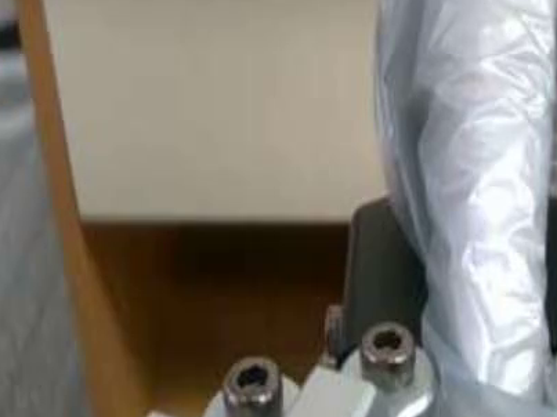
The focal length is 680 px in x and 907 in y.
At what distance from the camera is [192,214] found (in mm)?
388

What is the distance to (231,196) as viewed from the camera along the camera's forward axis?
38.0cm

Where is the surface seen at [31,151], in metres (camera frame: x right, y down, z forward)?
(-0.308, -0.056, 0.921)

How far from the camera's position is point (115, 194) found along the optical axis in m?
0.383

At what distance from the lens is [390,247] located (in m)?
0.115

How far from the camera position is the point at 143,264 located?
1.766ft

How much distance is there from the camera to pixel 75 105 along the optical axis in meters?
0.359

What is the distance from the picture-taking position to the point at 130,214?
390mm

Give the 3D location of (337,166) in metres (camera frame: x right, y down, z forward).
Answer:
(0.033, -0.017, 0.367)

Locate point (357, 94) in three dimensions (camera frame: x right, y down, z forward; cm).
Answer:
(4.1, -4.4, 34.5)

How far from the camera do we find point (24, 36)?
1.128 feet

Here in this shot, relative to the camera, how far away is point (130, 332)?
508mm

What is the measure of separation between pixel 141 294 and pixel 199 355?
0.322ft
